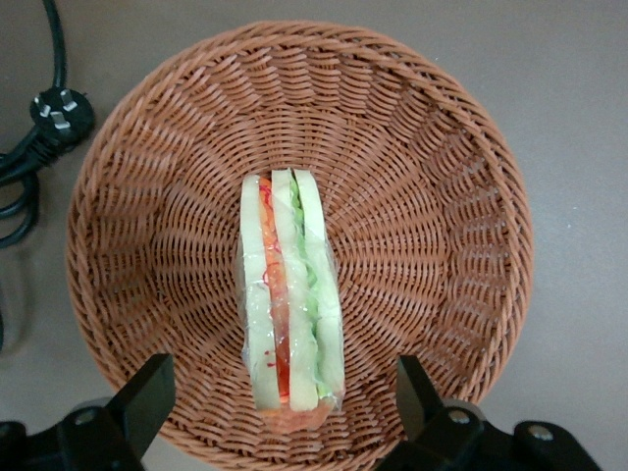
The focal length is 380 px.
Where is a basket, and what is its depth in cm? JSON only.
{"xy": [432, 215], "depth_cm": 27.2}
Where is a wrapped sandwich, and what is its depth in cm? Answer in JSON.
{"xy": [288, 305], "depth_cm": 19.5}
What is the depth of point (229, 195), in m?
0.270
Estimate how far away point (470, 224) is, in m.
0.255
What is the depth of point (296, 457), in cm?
25.9
